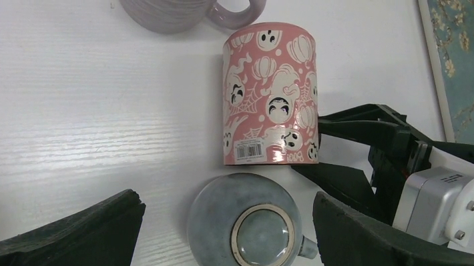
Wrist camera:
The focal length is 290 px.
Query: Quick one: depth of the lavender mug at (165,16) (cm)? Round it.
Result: The camera is 24 centimetres from the lavender mug at (165,16).
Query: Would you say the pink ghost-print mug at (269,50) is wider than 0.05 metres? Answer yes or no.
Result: Yes.
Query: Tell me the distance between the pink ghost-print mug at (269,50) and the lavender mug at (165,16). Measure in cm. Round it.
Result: approx 9 centimetres
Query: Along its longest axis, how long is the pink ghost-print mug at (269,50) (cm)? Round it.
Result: It measures roughly 11 centimetres.
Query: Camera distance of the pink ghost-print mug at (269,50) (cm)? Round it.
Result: The depth is 23 centimetres.
